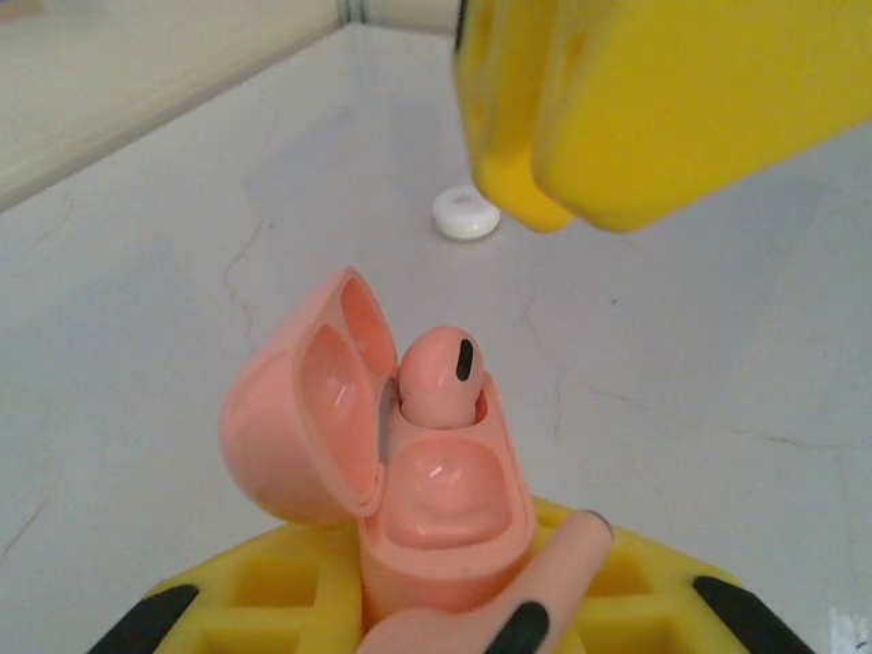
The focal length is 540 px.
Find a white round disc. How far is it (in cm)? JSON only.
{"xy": [466, 214], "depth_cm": 37.4}
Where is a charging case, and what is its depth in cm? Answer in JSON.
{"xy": [436, 506], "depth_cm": 7.0}
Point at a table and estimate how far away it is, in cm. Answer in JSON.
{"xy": [681, 354], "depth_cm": 30.1}
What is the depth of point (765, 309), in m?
0.321
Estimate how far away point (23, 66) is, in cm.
45.4
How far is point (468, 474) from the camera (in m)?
0.075
